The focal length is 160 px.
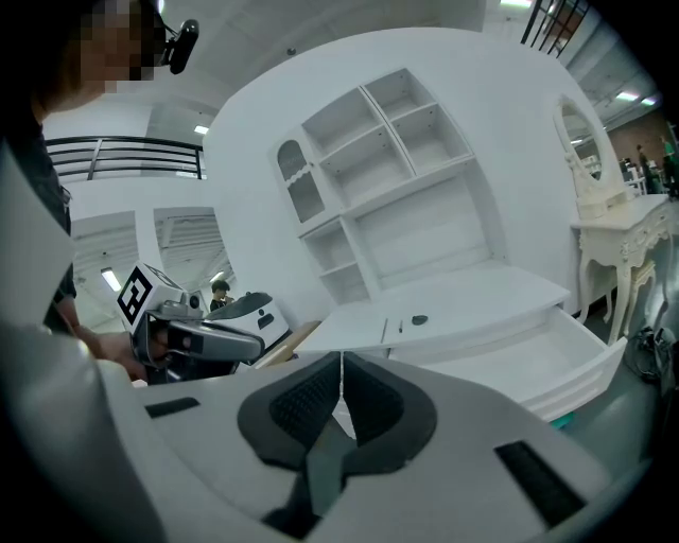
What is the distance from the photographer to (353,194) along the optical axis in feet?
3.208

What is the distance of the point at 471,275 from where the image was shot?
650 millimetres

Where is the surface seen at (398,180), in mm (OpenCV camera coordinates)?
(341, -550, 849)

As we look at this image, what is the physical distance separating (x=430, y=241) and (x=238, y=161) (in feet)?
6.609

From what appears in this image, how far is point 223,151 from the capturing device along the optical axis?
145.9 cm

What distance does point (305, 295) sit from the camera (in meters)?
1.347

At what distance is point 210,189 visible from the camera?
171.9 cm

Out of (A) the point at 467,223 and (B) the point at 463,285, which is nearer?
(B) the point at 463,285

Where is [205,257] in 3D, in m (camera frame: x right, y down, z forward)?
(-3.796, -0.446, 3.692)

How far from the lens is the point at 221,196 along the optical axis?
1623 mm

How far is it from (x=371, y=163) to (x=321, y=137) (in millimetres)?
411

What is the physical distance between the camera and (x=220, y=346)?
12.8 cm

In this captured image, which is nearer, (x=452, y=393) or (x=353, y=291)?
(x=452, y=393)

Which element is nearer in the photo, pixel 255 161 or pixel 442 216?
pixel 442 216

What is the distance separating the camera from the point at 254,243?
4.919ft

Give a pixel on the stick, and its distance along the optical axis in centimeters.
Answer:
[400,325], 53.4 centimeters

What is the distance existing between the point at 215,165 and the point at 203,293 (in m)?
5.377

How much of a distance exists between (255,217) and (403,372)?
171.0 centimetres
